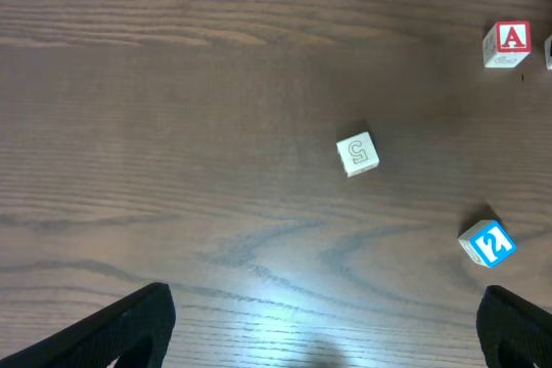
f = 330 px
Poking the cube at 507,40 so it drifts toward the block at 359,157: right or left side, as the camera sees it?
right

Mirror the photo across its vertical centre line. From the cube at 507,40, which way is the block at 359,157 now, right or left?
right

